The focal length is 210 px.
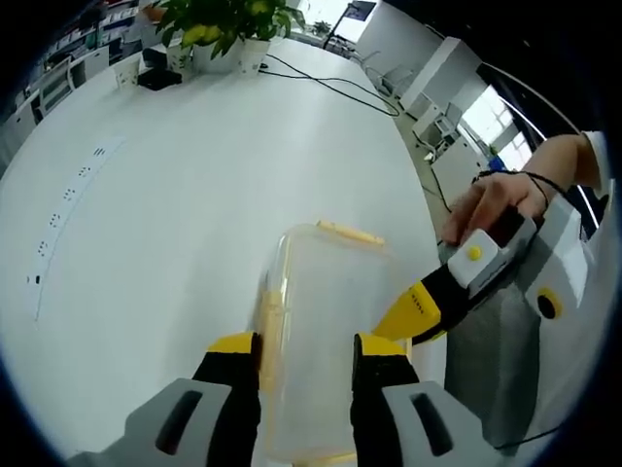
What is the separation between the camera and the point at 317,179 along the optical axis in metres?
0.282

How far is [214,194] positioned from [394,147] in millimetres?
437

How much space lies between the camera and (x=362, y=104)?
52.6 cm

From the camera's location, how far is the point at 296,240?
0.224 meters

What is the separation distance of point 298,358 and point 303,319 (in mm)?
39

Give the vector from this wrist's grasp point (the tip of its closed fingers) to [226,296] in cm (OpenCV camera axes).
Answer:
(-7.1, 0.0, 4.8)

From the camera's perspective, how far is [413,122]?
3.250 m

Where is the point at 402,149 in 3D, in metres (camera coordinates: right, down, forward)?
(0.251, -0.243, 0.464)

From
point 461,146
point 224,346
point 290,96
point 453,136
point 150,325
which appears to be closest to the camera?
point 224,346

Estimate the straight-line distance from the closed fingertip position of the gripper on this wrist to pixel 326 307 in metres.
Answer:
0.083

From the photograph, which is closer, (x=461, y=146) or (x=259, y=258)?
(x=259, y=258)

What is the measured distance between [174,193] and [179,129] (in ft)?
0.433

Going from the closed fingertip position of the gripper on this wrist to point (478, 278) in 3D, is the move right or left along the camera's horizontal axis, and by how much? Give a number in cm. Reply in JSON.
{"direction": "right", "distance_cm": 9.6}

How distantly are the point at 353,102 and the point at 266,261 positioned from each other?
1.842 feet

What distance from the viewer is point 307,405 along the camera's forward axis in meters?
0.149

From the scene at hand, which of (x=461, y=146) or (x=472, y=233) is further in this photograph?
(x=461, y=146)

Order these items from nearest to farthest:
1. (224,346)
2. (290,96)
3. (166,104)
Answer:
1. (224,346)
2. (166,104)
3. (290,96)

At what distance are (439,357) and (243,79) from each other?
0.692m

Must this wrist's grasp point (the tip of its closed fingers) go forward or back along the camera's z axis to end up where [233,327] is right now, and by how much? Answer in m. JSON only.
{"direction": "forward", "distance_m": 0.038}

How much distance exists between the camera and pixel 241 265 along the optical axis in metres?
0.191

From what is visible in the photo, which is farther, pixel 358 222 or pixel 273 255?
pixel 358 222

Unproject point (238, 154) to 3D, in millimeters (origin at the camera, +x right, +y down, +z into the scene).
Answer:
(-95, -119, 252)

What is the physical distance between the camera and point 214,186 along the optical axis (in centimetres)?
21.7

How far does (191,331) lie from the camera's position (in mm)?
146

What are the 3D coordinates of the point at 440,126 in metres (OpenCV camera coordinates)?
(2.041, -1.752, 2.301)

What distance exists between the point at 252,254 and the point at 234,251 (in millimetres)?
18

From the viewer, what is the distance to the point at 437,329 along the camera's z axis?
13.2 cm
